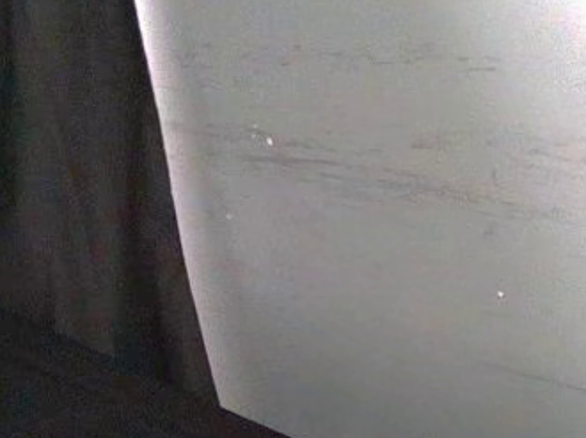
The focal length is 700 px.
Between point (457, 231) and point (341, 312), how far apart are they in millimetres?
212

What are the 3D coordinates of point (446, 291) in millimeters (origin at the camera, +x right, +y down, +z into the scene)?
(175, 84, 792)

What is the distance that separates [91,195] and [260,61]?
0.997 feet

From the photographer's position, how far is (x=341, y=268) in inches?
34.79

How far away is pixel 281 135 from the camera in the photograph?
0.890 m

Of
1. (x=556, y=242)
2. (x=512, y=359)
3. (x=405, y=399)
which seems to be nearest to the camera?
(x=556, y=242)

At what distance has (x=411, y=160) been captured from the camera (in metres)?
0.778

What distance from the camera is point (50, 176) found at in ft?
3.142

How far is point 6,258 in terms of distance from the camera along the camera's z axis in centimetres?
94.7

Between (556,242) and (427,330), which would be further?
(427,330)

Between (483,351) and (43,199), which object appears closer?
(483,351)

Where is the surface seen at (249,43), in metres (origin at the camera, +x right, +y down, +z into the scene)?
(-0.053, -0.214, 0.887)

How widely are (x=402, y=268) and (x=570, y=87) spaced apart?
27.8cm

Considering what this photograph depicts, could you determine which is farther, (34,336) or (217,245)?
(217,245)

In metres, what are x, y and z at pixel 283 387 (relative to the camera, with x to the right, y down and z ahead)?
(-0.014, 0.252, 1.023)

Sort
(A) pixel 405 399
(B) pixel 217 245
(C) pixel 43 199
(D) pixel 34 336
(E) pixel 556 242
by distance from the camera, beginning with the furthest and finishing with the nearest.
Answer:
1. (B) pixel 217 245
2. (C) pixel 43 199
3. (A) pixel 405 399
4. (D) pixel 34 336
5. (E) pixel 556 242

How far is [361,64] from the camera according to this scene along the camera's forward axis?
0.790 meters

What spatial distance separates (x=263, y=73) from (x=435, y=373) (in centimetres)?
42.4

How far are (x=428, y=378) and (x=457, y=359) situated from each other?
54mm

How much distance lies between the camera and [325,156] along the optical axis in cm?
85.5

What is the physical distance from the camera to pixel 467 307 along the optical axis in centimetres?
78.0

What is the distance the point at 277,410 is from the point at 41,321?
37.0 cm

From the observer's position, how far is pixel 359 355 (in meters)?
0.903
